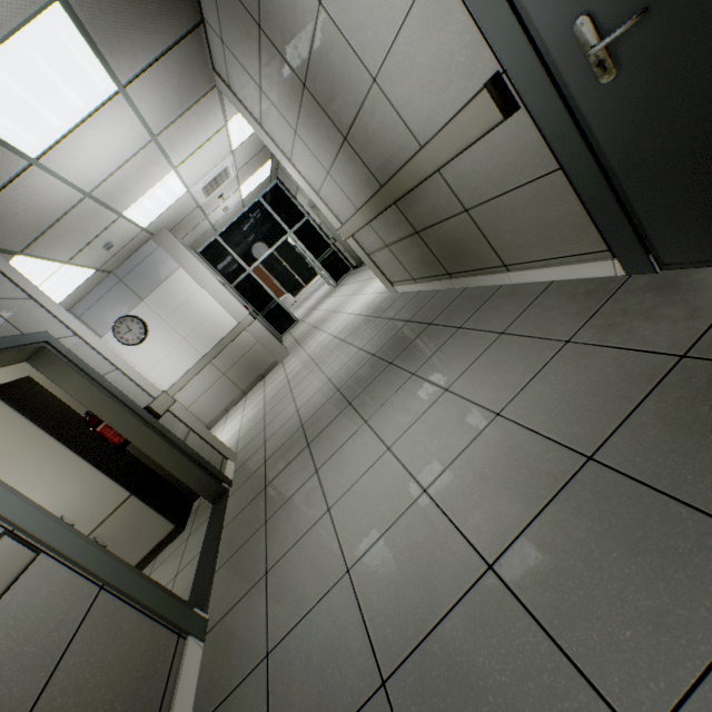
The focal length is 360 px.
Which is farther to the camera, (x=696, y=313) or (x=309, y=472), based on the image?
(x=309, y=472)

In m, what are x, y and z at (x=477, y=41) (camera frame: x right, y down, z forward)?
(0.52, -1.34, 1.52)

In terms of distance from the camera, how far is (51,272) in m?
4.84

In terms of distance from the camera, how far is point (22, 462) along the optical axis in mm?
3154

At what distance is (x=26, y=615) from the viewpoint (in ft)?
4.73

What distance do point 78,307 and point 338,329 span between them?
4797 millimetres

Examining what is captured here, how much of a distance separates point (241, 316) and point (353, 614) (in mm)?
6397

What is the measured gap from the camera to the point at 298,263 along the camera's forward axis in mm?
23266

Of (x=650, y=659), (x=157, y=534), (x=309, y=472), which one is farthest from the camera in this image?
(x=157, y=534)

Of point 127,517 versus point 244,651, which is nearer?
point 244,651

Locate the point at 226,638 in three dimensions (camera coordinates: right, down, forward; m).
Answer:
(-0.68, 1.48, 1.87)

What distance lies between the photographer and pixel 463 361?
2.29 m

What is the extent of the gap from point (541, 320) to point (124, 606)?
2.67m

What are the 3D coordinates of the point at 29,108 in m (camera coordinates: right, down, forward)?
(-2.46, -1.86, 2.68)

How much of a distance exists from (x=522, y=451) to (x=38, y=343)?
366 cm

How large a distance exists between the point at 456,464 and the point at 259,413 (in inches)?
161

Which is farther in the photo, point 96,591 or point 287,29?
point 287,29

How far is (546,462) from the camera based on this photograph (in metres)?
1.33

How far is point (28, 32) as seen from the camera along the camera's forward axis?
7.41 ft

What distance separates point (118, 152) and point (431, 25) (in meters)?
3.76

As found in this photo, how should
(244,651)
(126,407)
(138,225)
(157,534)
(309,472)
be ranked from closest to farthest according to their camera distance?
1. (244,651)
2. (309,472)
3. (126,407)
4. (157,534)
5. (138,225)

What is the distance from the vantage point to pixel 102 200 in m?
4.39

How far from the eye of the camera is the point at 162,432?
3391 millimetres
